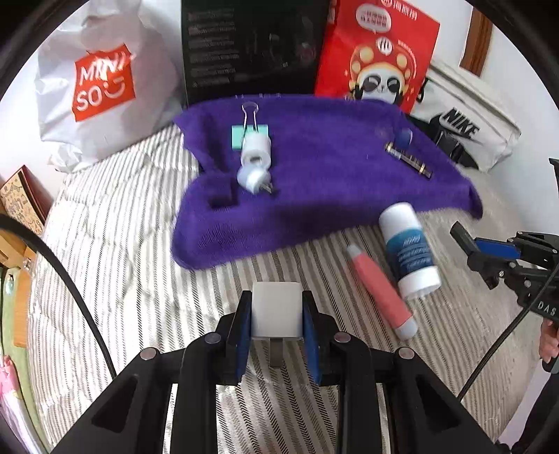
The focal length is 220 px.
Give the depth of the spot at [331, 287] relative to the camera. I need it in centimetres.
Depth: 15.5 cm.

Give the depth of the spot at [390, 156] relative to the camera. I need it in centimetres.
Depth: 25.1 cm.

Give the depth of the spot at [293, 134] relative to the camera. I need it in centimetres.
Depth: 25.0 cm.

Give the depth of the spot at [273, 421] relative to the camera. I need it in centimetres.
Depth: 10.3 cm.

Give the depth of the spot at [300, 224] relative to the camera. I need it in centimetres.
Depth: 15.6 cm.

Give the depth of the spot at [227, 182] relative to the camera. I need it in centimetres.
Depth: 17.2 cm.

